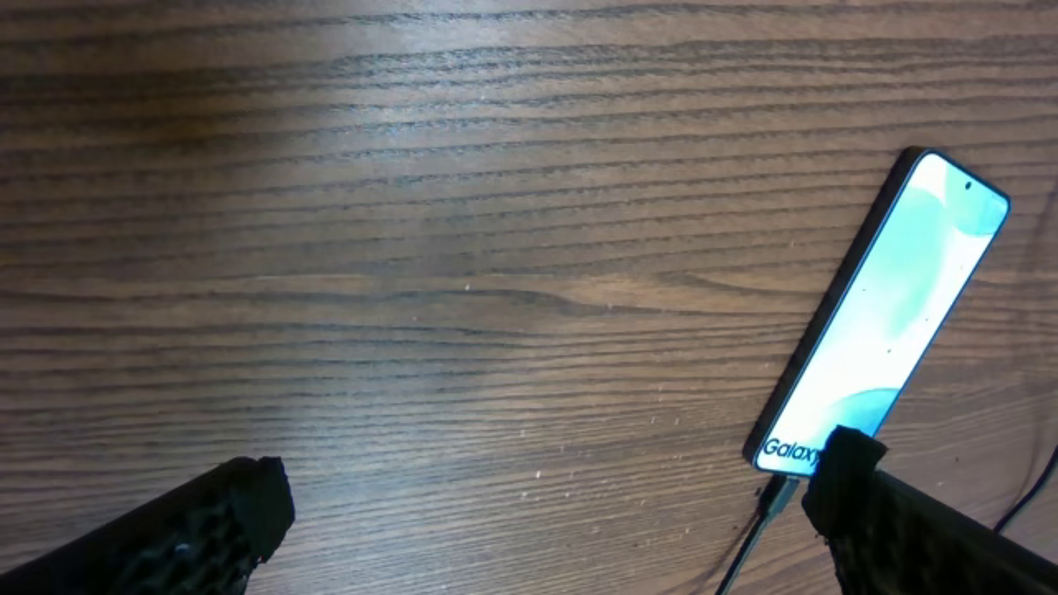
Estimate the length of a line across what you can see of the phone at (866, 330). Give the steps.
Physical span ≈ 15.6 cm
Endpoints: (781, 473), (963, 169)
Span in pixels = √((963 − 781)² + (473 − 169)²) = 354 px
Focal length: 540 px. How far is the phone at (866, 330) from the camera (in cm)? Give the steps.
Depth = focal length × physical span / span in pixels = 540 × 15.6 / 354 = 23.8 cm
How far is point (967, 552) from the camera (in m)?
0.062
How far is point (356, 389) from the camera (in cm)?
17.4
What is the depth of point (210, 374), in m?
0.157
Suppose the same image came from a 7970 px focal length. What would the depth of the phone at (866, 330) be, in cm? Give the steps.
Depth = focal length × physical span / span in pixels = 7970 × 15.6 / 354 = 351.2 cm
